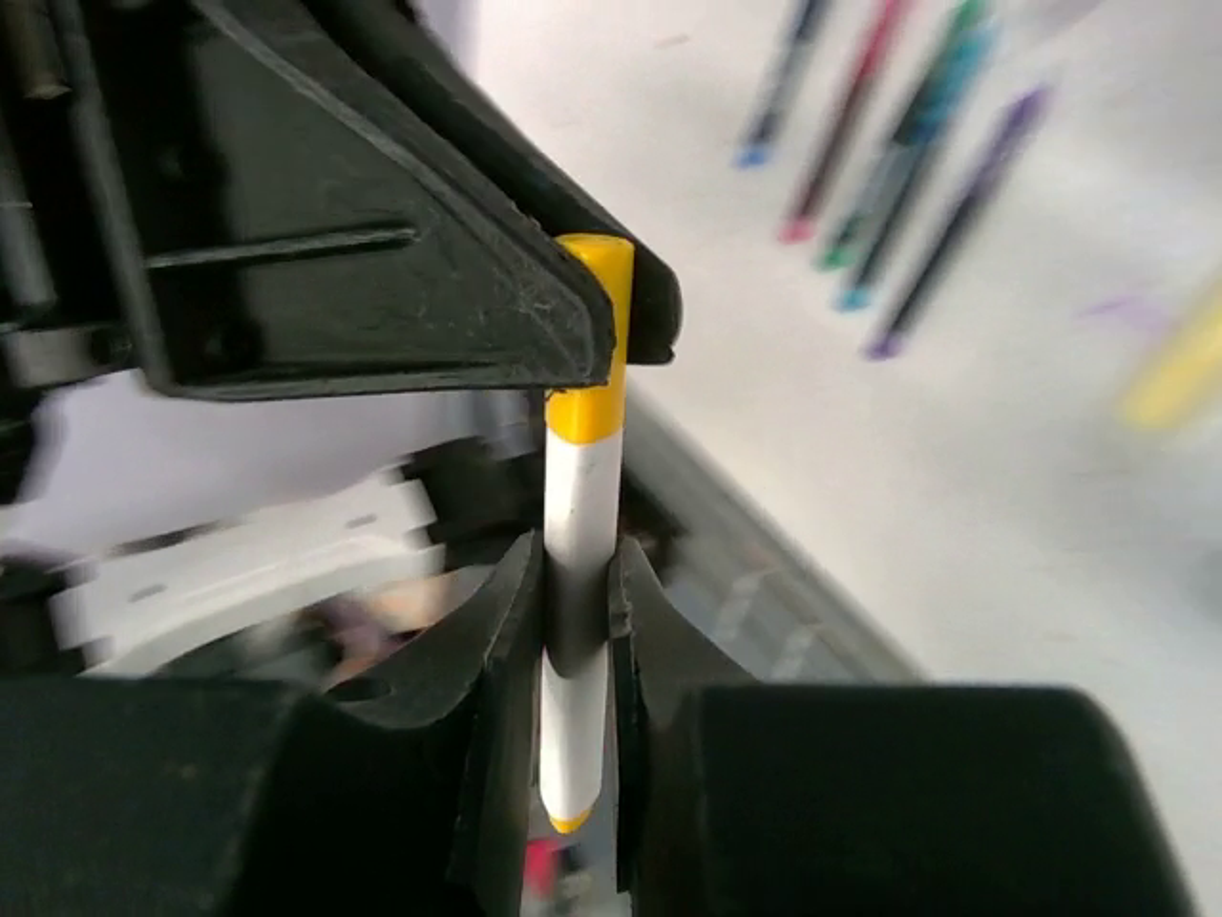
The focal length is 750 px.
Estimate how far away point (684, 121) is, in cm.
38.4
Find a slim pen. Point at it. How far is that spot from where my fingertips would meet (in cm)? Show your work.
Where the fingertips would meet: at (579, 553), depth ≈ 14.9 cm
Slim pen: at (1024, 113), depth ≈ 25.7 cm
Forward = object depth - fingertip depth = 25.7 - 14.9 = 10.8 cm
Right of the fingertips ≈ 15.0 cm
Down from the fingertips ≈ -14.0 cm
Straight-line distance = sqrt(forward^2 + right^2 + down^2) = sqrt(10.8^2 + 15.0^2 + (-14.0)^2) = 23.2 cm
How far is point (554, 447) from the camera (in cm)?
12.2
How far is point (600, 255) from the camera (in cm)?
10.9
